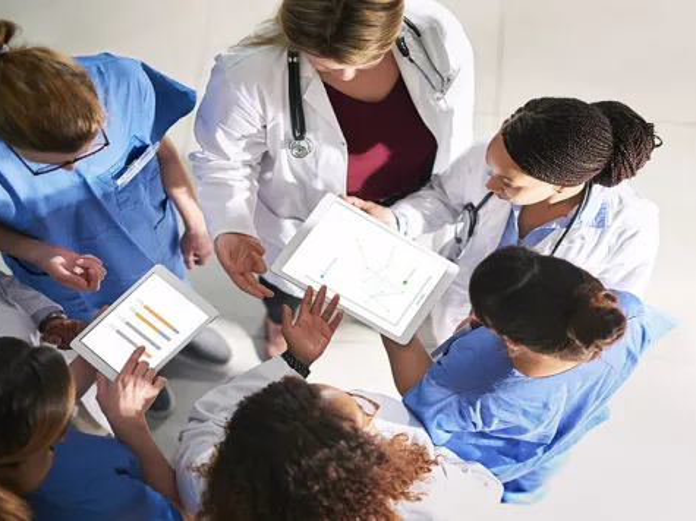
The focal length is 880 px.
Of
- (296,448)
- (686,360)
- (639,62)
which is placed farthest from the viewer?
(639,62)

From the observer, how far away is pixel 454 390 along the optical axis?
1766 mm

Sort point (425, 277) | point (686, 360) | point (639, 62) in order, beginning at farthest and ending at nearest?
point (639, 62)
point (686, 360)
point (425, 277)

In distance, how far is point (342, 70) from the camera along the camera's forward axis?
1.82 m

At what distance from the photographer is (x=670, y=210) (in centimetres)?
306

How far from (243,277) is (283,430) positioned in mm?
789

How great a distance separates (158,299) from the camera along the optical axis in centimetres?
203

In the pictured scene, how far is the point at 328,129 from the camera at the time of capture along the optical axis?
1.99m

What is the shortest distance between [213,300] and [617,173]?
1.58 m

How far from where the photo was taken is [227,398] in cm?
182

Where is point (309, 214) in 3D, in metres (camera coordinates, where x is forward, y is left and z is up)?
(2.22, 0.10, 0.12)

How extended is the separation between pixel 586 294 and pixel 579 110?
368 mm

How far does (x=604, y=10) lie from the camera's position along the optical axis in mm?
3442

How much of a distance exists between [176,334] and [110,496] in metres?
0.45

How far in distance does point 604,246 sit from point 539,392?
391 mm

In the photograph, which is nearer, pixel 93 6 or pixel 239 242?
pixel 239 242

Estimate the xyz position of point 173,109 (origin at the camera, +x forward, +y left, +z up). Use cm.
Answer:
(215, 42, 37)

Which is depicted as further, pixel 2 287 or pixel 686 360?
pixel 686 360

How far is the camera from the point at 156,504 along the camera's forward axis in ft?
5.77

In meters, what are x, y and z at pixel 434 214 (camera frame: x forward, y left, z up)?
(2.16, -0.21, 0.11)

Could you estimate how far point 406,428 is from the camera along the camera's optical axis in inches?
68.9

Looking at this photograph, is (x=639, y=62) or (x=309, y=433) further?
(x=639, y=62)

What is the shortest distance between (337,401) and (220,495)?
258 mm
